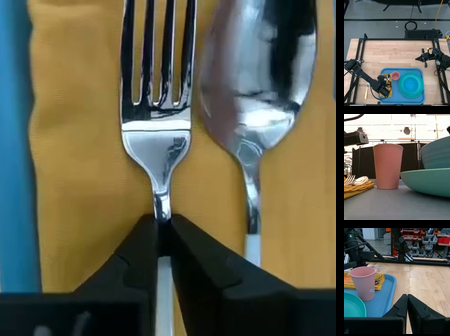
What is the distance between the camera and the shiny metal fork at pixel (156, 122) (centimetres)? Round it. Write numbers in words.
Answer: eleven centimetres
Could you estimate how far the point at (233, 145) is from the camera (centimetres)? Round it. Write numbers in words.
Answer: twelve centimetres
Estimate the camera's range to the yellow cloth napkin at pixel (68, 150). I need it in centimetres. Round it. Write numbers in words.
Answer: ten centimetres
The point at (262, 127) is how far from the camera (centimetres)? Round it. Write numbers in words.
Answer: twelve centimetres
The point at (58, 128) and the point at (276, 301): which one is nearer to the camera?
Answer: the point at (276, 301)
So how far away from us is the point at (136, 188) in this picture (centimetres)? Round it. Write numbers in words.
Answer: eleven centimetres
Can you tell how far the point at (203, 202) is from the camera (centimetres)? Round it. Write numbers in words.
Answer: eleven centimetres
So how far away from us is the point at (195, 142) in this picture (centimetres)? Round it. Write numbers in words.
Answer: eleven centimetres
